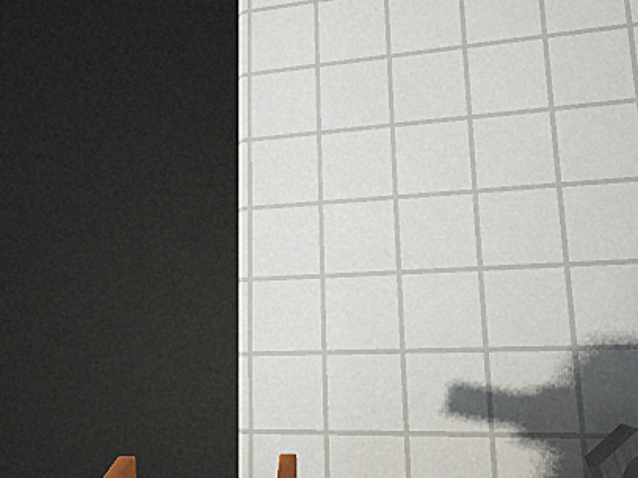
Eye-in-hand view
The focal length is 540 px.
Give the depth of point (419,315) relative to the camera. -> About 18.1 centimeters
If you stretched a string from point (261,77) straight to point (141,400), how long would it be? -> About 110.4 centimeters
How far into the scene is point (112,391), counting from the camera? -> About 118.0 centimeters
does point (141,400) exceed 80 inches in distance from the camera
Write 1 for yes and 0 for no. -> 0
